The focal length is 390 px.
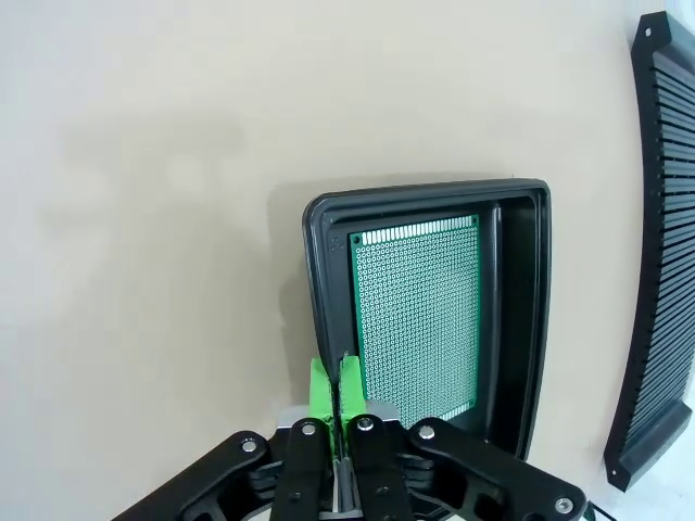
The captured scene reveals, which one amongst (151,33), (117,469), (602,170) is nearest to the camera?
(151,33)

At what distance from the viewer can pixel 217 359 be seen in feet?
0.545

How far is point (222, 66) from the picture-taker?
0.144 meters

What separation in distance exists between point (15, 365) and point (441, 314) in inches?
8.12

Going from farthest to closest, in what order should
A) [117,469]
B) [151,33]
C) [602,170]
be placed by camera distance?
[602,170] → [117,469] → [151,33]

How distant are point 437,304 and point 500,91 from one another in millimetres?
125

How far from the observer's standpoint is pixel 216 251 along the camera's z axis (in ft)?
0.518

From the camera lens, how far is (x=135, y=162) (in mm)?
139

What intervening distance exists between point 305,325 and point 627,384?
1.101ft

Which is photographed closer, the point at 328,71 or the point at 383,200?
the point at 383,200

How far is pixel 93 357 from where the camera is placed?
14.5 cm

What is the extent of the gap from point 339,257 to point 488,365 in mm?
112

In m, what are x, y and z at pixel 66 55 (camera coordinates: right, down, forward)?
(-0.117, -0.087, 0.118)

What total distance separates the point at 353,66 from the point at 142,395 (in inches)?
7.02

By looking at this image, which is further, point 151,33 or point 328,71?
point 328,71

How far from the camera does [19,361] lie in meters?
0.131

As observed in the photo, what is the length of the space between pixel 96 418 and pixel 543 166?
0.281m

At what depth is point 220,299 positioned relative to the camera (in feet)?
0.532

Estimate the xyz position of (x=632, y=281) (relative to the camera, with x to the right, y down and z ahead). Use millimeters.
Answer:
(253, 15, 280)

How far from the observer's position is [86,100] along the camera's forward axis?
126 mm

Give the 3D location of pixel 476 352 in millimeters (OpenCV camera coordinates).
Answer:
(71, 47, 200)

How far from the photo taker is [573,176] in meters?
0.227

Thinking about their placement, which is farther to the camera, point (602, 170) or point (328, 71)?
point (602, 170)
